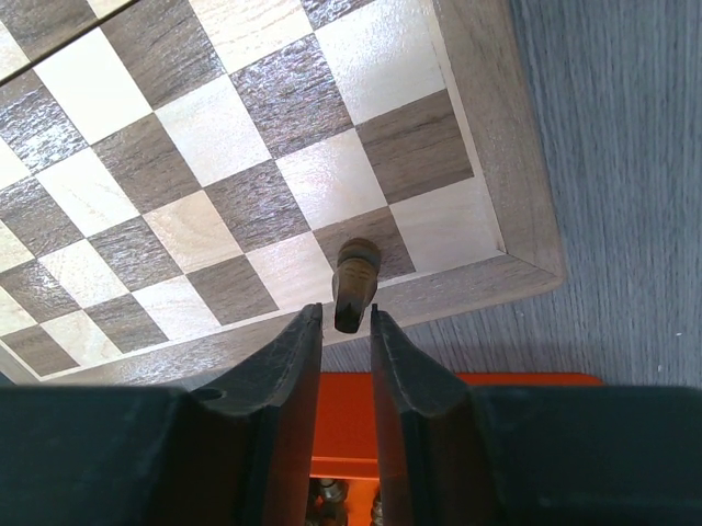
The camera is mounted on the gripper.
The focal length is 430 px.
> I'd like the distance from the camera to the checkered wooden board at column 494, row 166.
5.5 in
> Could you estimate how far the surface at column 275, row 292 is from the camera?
7.0 in
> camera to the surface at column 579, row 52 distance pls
5.5 in
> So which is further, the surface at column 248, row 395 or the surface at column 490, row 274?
the surface at column 490, row 274
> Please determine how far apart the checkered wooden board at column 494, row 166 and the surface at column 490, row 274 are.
1.7 in
